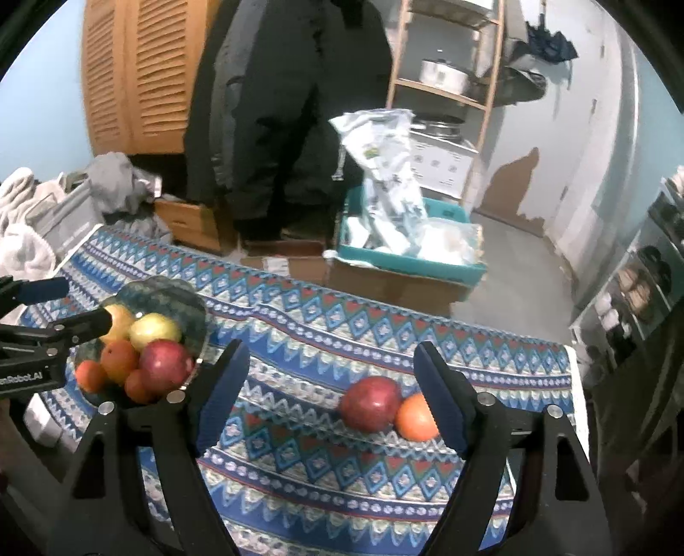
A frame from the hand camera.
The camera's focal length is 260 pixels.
range to the spot at pixel (455, 356): 35.4 cm.
the spot at pixel (451, 316)/the spot at pixel (335, 293) farther from lens: The spot at pixel (451, 316).
estimated depth of the spot at pixel (364, 399): 25.7 cm.
the spot at pixel (529, 172)/the spot at pixel (414, 95) farther from lens: The spot at pixel (529, 172).
lens-to-spot at pixel (225, 148) distance: 55.4 cm.
Euclidean the spot at pixel (335, 293)–the spot at pixel (451, 316): 66.3 cm.
distance the spot at pixel (455, 356) to the spot at pixel (225, 148): 65.4 cm.
